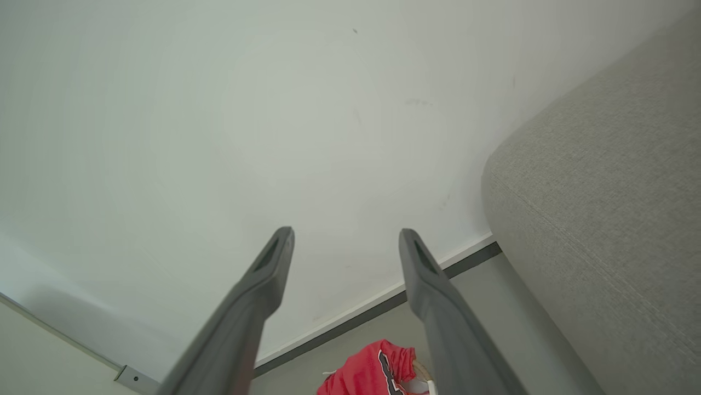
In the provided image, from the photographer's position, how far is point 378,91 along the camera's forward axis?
0.50 metres

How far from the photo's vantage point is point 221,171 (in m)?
0.58

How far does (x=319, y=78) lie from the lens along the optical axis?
0.49 meters

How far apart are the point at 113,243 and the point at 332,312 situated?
0.62 meters

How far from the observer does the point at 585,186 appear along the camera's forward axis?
257 millimetres

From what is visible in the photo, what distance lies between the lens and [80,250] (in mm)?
704

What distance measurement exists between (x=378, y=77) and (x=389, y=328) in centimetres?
63.4

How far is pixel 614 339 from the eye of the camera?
20.4cm

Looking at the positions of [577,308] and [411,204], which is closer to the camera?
[577,308]

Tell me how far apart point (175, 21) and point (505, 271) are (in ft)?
2.80

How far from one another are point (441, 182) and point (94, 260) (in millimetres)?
947

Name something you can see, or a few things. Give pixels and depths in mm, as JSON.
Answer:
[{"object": "seat", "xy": [602, 208], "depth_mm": 233}, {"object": "clothing", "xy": [373, 373], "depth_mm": 465}]

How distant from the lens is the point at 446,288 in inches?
3.09

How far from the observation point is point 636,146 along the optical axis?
9.17 inches

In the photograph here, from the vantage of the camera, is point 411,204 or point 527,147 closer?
point 527,147

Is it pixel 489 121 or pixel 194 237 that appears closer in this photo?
pixel 489 121

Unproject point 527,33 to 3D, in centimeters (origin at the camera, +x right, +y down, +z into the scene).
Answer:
(31.4, -32.8, 44.8)

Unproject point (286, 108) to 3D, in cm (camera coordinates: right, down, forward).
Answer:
(-12.3, -21.9, 51.8)
